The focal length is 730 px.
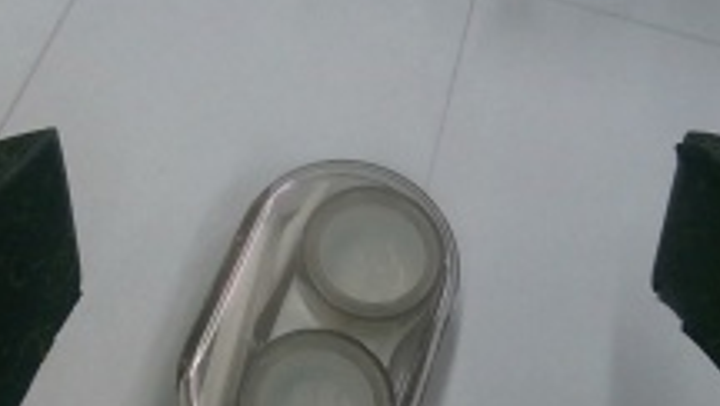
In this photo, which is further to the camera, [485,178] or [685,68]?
[685,68]

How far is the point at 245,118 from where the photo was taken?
0.163 meters

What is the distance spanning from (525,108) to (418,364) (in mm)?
74

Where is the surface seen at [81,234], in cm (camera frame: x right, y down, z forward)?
(-5.7, 0.6, 14.5)

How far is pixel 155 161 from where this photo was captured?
0.155 meters

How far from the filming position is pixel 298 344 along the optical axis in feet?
0.406

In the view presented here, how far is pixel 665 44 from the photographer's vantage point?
0.187 meters

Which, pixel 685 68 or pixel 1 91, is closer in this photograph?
pixel 1 91

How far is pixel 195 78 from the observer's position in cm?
16.6

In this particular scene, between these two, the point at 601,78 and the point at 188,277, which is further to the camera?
the point at 601,78

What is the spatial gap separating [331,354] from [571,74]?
0.097 meters

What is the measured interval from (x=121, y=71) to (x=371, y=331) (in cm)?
8.6

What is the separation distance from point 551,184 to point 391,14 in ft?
0.189

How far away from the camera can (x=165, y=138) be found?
158mm

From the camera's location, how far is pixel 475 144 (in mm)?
167

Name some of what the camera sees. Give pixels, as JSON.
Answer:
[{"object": "clear oval case", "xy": [318, 337]}]

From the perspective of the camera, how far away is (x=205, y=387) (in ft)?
0.388

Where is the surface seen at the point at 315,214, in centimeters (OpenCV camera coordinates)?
(-0.9, 0.2, 13.5)
